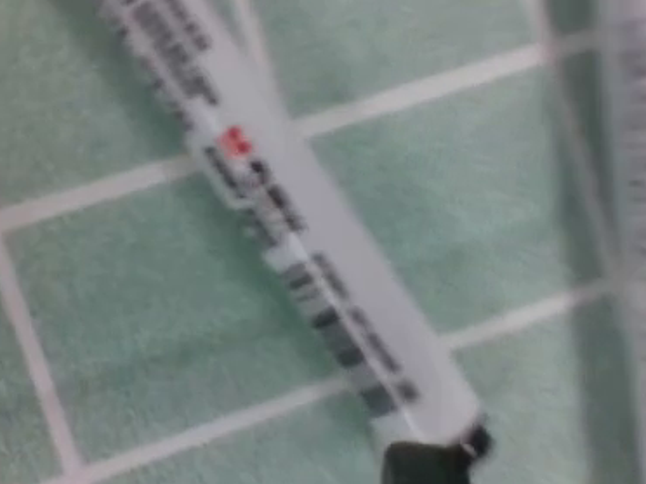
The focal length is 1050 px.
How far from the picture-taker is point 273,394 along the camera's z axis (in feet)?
0.514

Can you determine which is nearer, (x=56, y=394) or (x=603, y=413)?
(x=56, y=394)

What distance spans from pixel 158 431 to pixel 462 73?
0.239 feet

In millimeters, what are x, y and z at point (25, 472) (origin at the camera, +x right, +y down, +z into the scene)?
(-42, 33, 144)

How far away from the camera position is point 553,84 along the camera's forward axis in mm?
174

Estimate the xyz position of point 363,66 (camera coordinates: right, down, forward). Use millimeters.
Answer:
(6, -27, 164)

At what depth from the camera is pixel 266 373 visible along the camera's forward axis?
0.513ft

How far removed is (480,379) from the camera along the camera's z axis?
167 millimetres

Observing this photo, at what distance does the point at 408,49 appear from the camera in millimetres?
167

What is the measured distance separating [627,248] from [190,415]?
0.242 ft

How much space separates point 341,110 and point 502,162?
2.8 cm

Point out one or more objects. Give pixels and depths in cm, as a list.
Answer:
- pen [270, 195]: 14.5 cm

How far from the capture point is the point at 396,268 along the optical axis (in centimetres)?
16.4

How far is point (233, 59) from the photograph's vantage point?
146 millimetres

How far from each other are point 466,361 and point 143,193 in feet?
0.187

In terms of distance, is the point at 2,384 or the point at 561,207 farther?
the point at 561,207

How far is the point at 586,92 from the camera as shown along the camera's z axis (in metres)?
0.175
